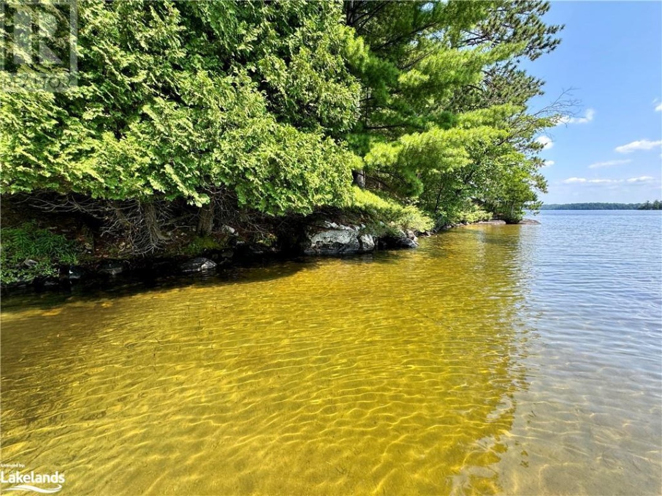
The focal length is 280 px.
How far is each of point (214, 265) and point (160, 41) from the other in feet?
21.5

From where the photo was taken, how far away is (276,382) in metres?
3.55

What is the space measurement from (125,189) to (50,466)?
5.62 meters

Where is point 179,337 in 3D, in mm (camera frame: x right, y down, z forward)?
(-2579, 1516, 4754)

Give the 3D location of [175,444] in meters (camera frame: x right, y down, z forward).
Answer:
(-1.47, 1.85, 2.63)

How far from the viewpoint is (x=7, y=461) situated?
248cm

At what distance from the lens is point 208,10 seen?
752 centimetres

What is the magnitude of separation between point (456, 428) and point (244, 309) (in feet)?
14.8

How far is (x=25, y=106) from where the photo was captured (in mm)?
5492

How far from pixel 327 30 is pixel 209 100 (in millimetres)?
5468

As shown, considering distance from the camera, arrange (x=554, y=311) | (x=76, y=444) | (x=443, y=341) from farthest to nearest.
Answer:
(x=554, y=311) > (x=443, y=341) > (x=76, y=444)

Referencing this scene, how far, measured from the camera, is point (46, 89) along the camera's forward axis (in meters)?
5.82

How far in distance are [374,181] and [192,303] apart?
11.6 m

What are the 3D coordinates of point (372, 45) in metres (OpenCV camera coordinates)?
(1.86, -9.10, 12.56)

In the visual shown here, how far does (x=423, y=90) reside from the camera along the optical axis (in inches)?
457

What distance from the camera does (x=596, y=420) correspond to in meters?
2.84

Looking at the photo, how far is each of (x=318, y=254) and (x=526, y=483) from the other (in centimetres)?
1085

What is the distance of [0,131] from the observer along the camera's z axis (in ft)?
17.3

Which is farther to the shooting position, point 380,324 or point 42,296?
point 42,296

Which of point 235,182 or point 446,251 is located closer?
point 235,182

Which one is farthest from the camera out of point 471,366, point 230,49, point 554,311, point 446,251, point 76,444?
point 446,251

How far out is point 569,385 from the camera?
11.1 feet

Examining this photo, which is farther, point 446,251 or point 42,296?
point 446,251
